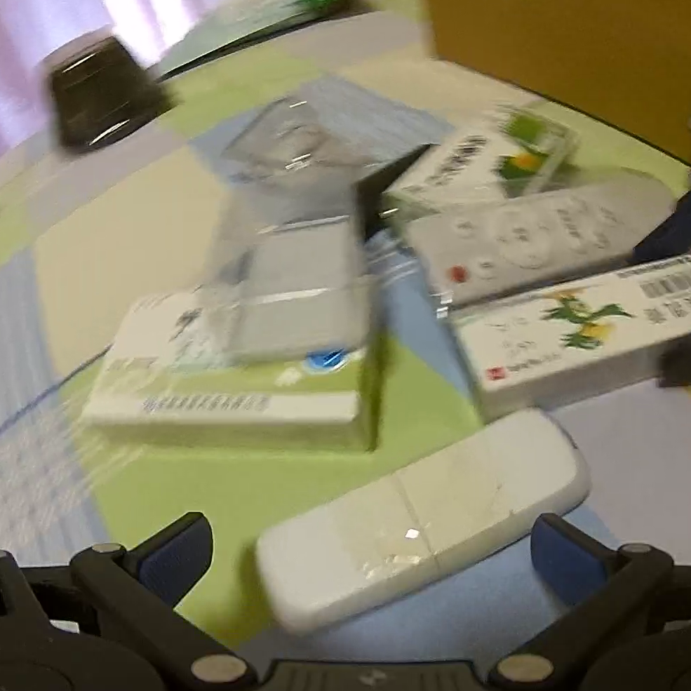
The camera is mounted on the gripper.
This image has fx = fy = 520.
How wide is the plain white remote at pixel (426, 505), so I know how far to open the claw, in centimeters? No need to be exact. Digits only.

4

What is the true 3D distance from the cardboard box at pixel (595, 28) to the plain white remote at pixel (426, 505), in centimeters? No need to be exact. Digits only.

30

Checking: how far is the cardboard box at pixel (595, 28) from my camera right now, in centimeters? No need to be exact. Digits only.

25

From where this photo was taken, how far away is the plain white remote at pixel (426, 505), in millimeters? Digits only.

162

